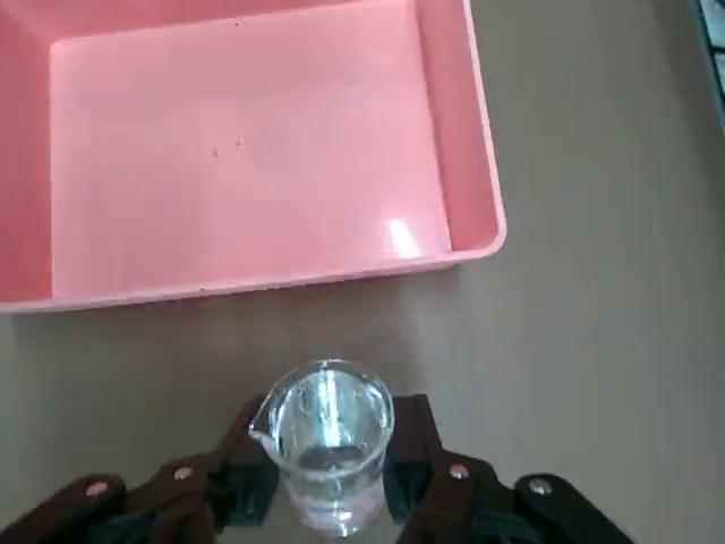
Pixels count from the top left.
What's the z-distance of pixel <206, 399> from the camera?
31.5 centimeters
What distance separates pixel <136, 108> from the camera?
34.4 centimeters
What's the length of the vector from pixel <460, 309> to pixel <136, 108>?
29.6 centimeters
